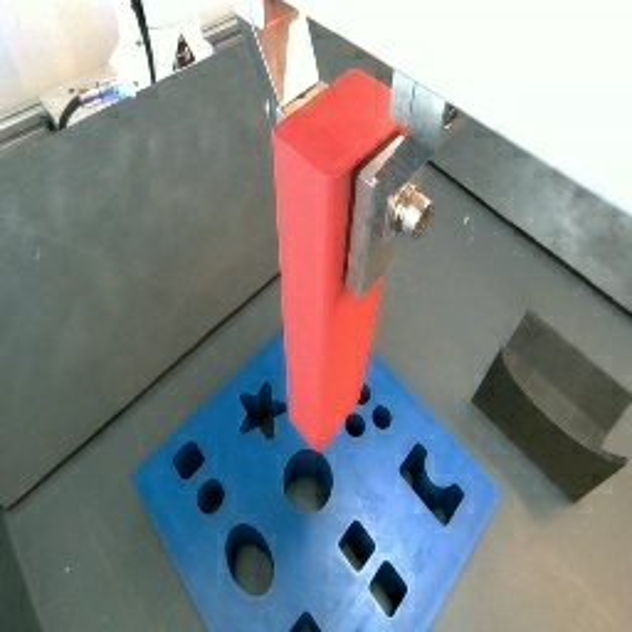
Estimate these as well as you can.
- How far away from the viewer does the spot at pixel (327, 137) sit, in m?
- 0.119 meters
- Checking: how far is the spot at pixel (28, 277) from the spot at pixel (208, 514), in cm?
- 23.0 centimeters
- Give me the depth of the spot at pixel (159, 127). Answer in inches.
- 16.2 inches
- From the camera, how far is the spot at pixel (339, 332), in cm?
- 16.7 centimeters
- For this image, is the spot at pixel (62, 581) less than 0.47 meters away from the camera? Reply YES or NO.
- YES
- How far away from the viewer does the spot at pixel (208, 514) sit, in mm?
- 315 millimeters
